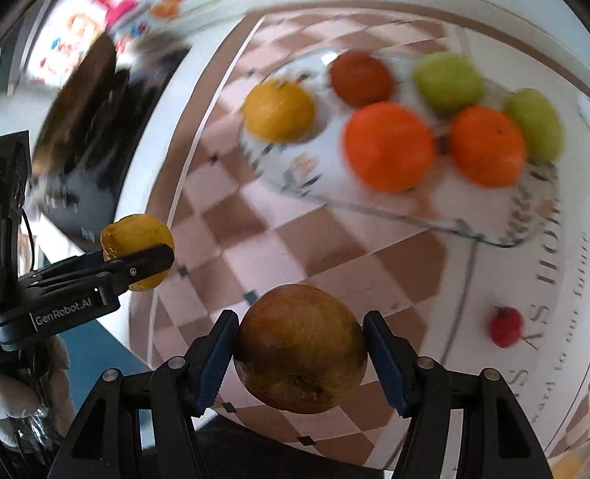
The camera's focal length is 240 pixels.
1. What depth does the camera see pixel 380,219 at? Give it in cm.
That's 18.3 cm.
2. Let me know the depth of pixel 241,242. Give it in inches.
8.6 in from the camera.
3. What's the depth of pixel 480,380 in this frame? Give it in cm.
5.6 cm or so.
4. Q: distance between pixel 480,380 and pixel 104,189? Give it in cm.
Approximately 49.2 cm.
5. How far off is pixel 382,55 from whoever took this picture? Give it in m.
Maybe 0.199 m.
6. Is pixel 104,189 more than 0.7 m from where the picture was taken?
No.
